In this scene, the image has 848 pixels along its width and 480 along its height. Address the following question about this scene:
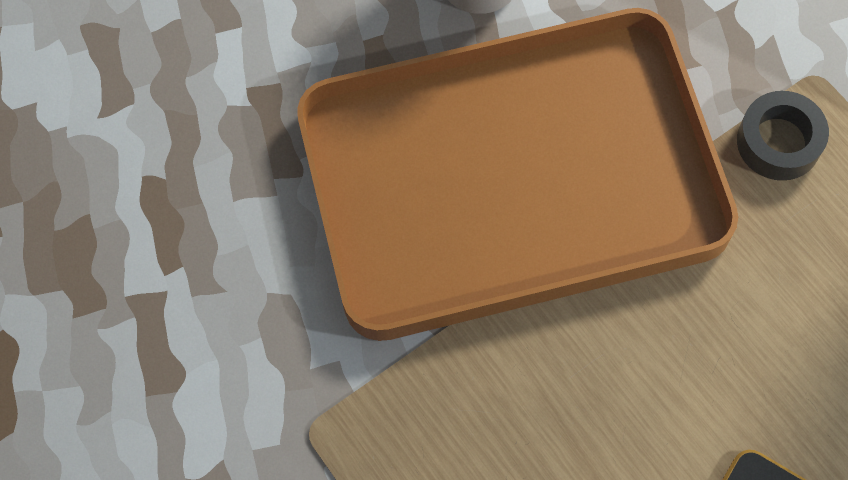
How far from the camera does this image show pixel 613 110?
827 mm

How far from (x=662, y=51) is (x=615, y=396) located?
22.5 cm

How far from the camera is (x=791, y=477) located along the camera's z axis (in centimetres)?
73.9

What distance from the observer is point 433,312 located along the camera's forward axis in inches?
30.07

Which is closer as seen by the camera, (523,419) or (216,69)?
(523,419)

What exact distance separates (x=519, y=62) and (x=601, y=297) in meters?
0.161

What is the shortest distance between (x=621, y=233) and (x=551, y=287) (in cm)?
6.2

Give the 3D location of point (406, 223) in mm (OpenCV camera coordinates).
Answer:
(-11, -10, 803)

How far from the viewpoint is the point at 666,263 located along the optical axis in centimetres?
77.7

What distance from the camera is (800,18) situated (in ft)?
2.800

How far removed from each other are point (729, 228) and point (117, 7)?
16.27 inches

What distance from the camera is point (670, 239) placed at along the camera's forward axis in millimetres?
796

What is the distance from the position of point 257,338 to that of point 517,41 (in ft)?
0.797

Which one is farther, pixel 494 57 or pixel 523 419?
pixel 494 57

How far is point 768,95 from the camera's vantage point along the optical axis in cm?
81.1

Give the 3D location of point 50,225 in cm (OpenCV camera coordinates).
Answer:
(-22.7, -0.9, 81.3)

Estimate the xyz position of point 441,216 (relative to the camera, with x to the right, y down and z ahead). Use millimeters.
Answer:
(11, -14, 804)

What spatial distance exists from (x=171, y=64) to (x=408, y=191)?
177mm

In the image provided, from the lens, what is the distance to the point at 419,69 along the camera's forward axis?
83.1 cm

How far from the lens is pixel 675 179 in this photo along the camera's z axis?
81.0 centimetres
